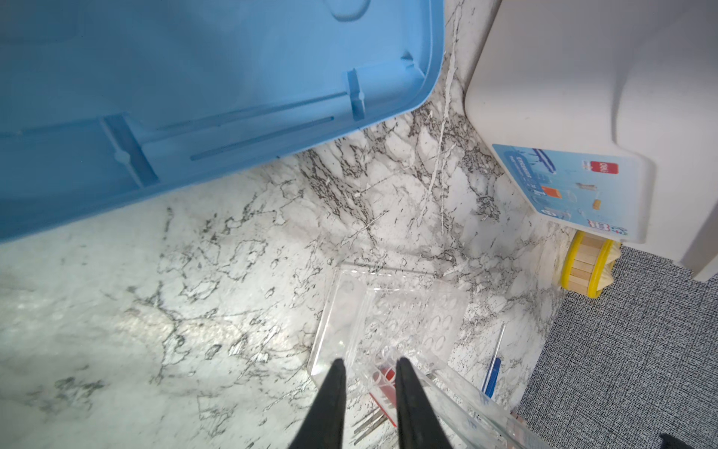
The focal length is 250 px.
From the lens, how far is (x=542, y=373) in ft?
2.324

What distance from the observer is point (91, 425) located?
112mm

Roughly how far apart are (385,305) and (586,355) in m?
0.762

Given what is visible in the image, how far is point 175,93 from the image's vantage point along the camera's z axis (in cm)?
9.7

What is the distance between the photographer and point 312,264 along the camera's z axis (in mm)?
163

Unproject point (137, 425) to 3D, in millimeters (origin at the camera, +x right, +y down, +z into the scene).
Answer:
(-114, 89, 123)

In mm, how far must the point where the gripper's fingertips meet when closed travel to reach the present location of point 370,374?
147

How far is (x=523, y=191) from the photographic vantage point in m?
0.297

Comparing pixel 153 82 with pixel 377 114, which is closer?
pixel 153 82

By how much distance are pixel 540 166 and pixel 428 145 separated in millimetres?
103

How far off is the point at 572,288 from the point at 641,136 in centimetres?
59.4

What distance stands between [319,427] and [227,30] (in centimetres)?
13.6

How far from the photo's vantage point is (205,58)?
0.100 meters

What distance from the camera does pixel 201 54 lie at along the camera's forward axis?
0.324ft

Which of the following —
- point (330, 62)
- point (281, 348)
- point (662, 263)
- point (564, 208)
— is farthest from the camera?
point (662, 263)

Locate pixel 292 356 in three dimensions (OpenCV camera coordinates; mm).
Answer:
(-52, 81, 171)

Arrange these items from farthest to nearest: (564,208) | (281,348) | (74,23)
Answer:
1. (564,208)
2. (281,348)
3. (74,23)

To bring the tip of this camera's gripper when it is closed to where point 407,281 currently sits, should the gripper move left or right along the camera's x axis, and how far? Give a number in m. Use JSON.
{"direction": "right", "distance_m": 0.036}

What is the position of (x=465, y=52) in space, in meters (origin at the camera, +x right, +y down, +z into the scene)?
(0.077, -0.133, 0.200)

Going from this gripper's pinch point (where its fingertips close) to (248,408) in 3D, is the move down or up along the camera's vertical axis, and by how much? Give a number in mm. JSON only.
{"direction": "down", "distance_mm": 56}

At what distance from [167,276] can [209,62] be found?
89 mm

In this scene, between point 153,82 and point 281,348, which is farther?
point 281,348

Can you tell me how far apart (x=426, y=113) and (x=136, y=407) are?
0.779 feet

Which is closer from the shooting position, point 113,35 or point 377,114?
point 113,35

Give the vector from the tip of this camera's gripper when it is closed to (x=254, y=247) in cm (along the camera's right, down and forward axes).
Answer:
(-6.2, -4.2, 4.3)

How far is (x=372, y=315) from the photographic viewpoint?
207 mm

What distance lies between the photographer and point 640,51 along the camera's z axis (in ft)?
0.399
